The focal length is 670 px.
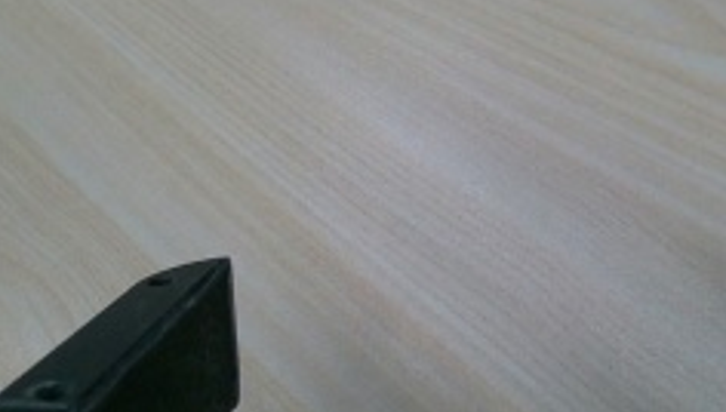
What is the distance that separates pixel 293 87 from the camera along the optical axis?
0.179 meters

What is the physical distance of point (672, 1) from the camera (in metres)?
0.170

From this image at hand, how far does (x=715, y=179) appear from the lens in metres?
0.141

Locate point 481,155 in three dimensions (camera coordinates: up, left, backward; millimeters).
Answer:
(12, -28, -157)

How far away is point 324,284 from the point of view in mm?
148

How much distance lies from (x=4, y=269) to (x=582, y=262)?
133 millimetres

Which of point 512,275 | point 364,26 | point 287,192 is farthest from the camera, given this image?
point 364,26

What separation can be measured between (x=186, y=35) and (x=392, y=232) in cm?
9.0

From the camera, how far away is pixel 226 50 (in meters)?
0.191

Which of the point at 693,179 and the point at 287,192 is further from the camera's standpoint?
the point at 287,192

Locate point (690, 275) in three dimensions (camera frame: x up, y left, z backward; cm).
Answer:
(-1.4, -6.8, -13.1)

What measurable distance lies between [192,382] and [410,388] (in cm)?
5.9

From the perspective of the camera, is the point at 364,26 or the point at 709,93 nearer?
the point at 709,93

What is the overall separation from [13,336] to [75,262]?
0.020 meters

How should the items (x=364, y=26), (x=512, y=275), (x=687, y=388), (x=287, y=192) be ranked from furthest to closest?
(x=364, y=26) → (x=287, y=192) → (x=512, y=275) → (x=687, y=388)

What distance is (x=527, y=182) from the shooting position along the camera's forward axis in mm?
150

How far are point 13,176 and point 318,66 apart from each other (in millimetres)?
82

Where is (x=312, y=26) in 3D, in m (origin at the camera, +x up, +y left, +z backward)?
(0.049, 0.013, -0.190)

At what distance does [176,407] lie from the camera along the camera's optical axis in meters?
0.078

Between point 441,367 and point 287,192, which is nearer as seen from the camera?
point 441,367

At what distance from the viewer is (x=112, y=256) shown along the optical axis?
163mm

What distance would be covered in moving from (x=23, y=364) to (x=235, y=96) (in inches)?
3.15

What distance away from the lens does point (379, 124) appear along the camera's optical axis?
167 millimetres
